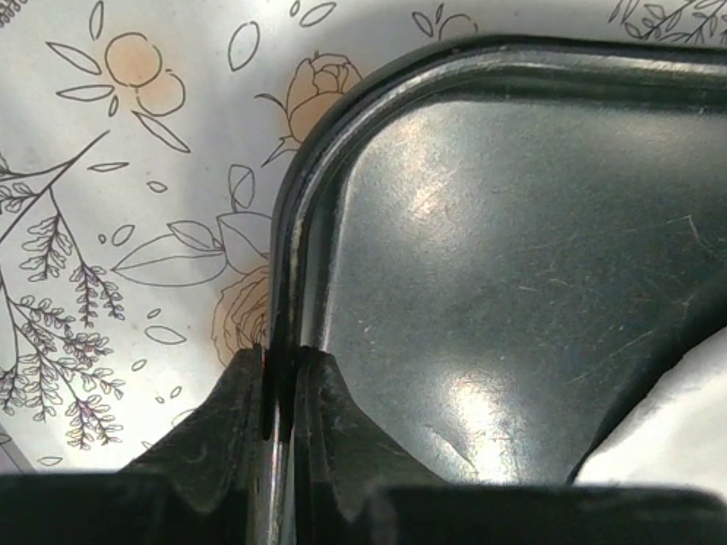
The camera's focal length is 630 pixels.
less depth (the surface at (97,132) vs the black tray located at (552,221)) = surface at (97,132)
distance from the black tray located at (552,221) to the surface at (626,129) (inches) = 1.0
camera range to the flowered tablecloth located at (40,146) (inches) = 4.8
the surface at (626,129) depth value (inches) = 5.6
the surface at (154,396) ↔ the surface at (97,132) distance (inches) = 2.8
the surface at (154,396) farther than the surface at (265,12) by (inches) = 1.6
